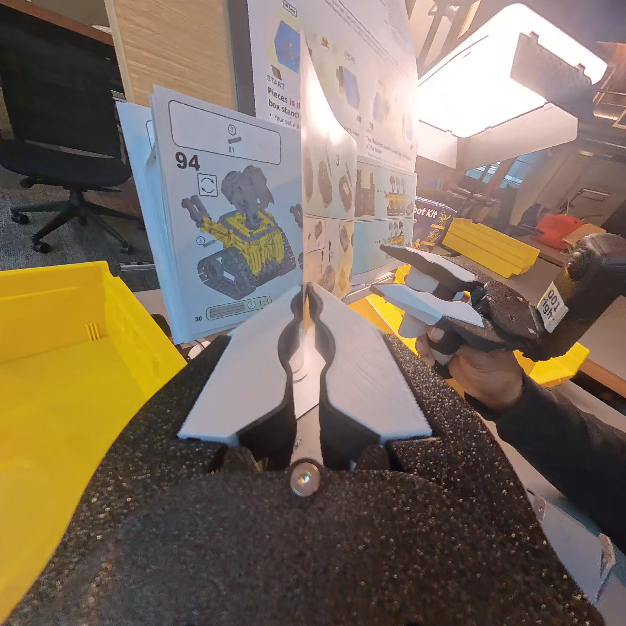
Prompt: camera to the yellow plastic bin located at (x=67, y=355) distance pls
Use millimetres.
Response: 304

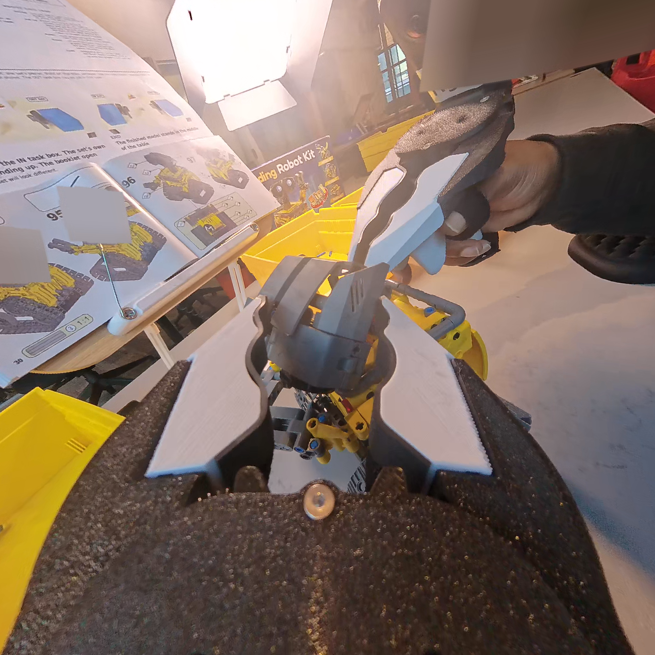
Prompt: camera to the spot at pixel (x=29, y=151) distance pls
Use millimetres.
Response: 248

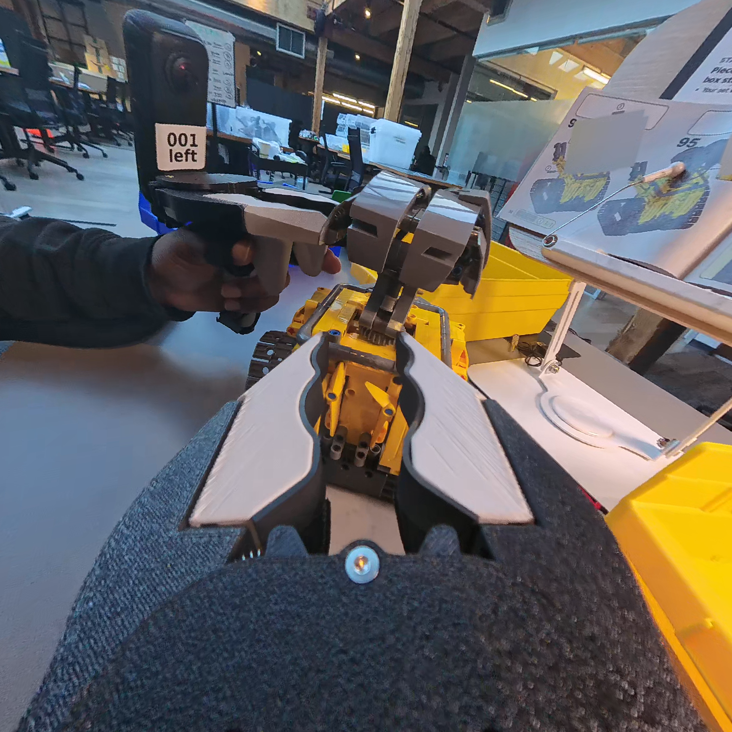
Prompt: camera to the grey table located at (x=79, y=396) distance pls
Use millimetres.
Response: 242

